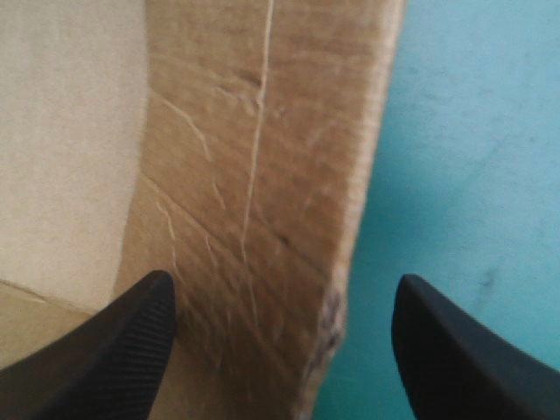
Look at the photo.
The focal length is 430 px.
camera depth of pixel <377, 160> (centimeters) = 18
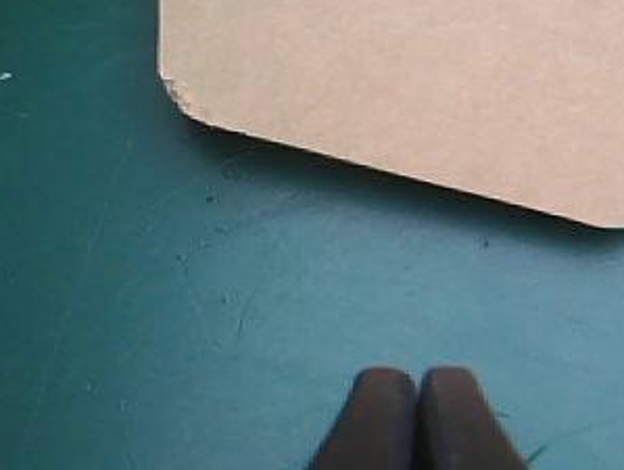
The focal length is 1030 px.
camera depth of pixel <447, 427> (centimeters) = 10
